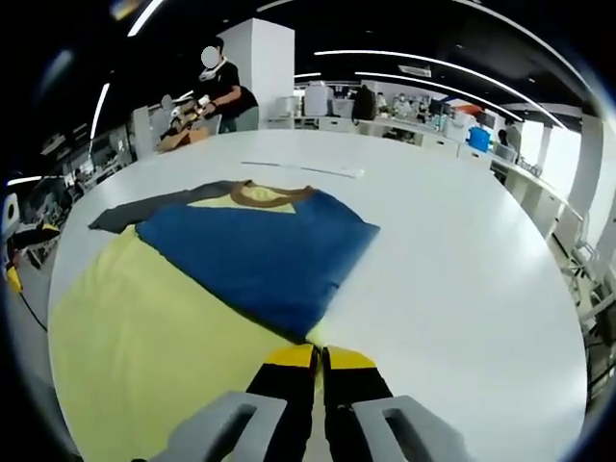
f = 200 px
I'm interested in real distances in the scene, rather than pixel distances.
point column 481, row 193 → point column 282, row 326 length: 51.3 cm
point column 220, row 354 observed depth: 11.3 cm
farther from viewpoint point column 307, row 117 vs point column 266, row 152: point column 307, row 117
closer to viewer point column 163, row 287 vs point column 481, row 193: point column 163, row 287
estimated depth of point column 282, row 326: 13.1 cm
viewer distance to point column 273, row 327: 13.2 cm
